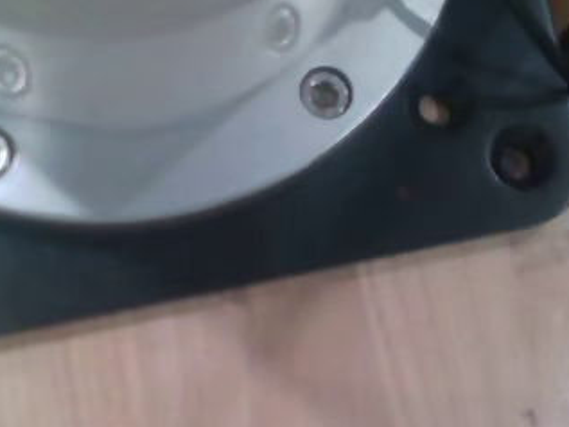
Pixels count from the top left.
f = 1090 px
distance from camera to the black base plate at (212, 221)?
16.8 cm
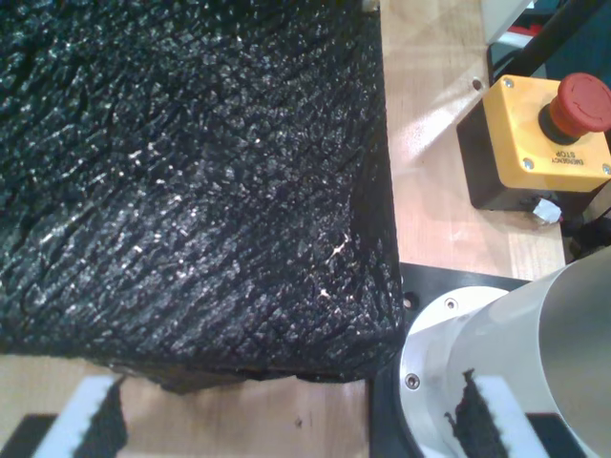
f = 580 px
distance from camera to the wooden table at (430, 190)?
39.6 cm
